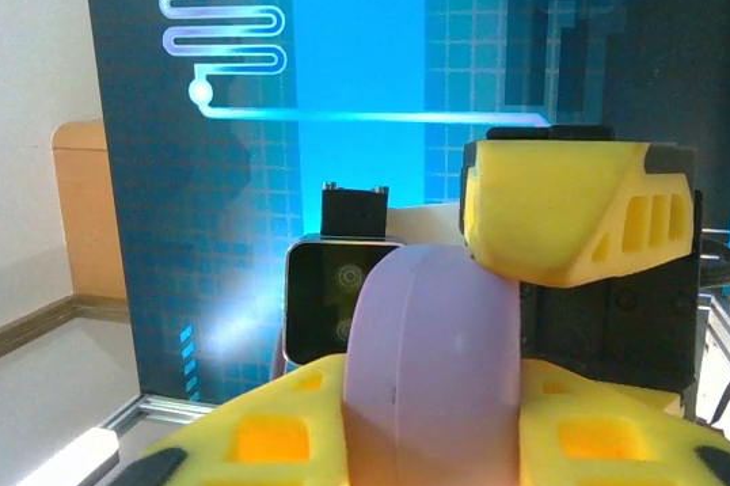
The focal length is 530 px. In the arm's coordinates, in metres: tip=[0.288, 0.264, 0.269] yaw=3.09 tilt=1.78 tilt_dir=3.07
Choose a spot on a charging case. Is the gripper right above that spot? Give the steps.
Charging case: pixel (429, 378)
Where the gripper would land: right of the picture
Gap right in the picture ≈ -0.013 m
Gap up in the picture ≈ -0.016 m
Picture right, in the arm's axes = (cos(yaw), sin(yaw)) = (cos(3.09), sin(3.09)) = (-0.999, 0.052)
Picture up, in the arm's axes = (-sin(yaw), cos(yaw)) = (-0.052, -0.999)
Move = gap right × picture right + gap up × picture up = -0.013 × (-0.999, 0.052) + (-0.016) × (-0.052, -0.999) = (0.014, 0.015) m
Target = tip + move = (0.288, 0.264) + (0.014, 0.015) = (0.302, 0.279) m
Distance to move = √(0.014² + 0.015²) = 0.021 m
Lined up (within 0.02 m)? 0.021 ≥ 0.02, so no
